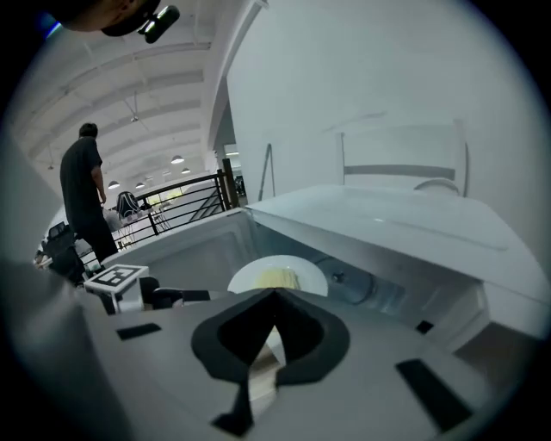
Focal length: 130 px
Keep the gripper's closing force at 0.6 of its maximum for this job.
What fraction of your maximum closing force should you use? 0.6 of the maximum
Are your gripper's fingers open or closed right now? They look nearly closed.
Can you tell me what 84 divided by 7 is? 12
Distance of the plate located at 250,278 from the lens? It's about 20.1 cm away.
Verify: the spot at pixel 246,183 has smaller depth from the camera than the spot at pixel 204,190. Yes.
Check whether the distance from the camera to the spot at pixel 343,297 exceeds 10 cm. Yes.
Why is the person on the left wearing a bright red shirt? The shirt is actually dark, not red.
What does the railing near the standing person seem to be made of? It seems to be made of dark metal.
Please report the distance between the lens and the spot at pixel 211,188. About 240.3 cm from the camera.
